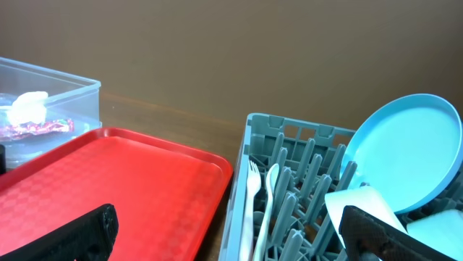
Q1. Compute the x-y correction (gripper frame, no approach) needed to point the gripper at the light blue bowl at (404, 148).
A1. 0.249 m right / 0.093 m down

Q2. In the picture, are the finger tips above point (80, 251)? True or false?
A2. True

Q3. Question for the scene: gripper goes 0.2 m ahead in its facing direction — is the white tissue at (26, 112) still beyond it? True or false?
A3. True

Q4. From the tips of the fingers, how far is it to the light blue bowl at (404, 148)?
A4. 0.347 m

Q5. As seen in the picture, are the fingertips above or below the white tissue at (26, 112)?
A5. Below

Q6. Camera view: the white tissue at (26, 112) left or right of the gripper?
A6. Left

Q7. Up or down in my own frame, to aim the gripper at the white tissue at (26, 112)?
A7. Down

